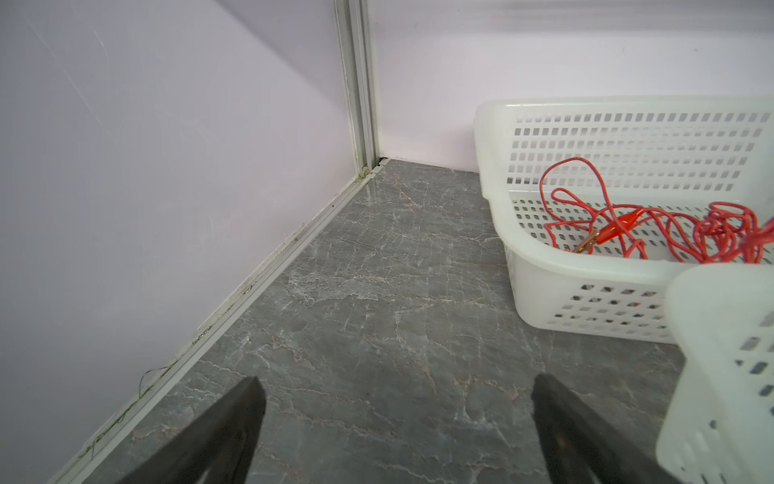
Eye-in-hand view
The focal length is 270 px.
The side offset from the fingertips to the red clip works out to 21.5 cm to the right.
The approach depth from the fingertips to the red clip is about 16.2 cm.
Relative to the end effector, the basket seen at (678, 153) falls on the right.
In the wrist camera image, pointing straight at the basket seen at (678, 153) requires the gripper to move up.
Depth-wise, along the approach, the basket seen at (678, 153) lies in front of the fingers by 25.1 cm.
